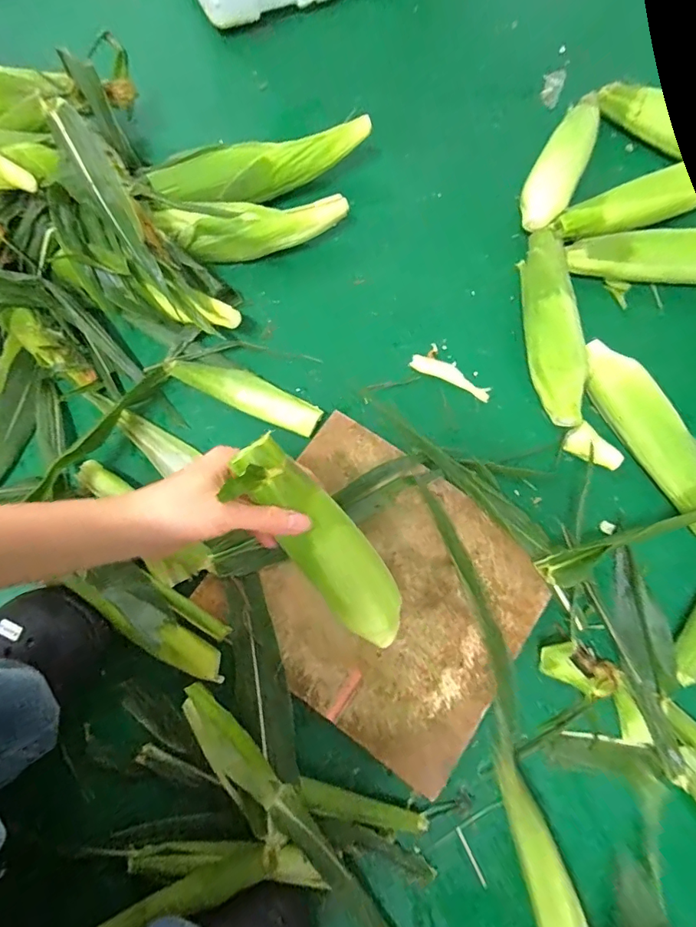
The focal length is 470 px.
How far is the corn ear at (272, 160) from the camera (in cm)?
57.2
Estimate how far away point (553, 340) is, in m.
0.509
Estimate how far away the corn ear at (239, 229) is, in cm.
55.0
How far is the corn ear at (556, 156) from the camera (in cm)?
59.9
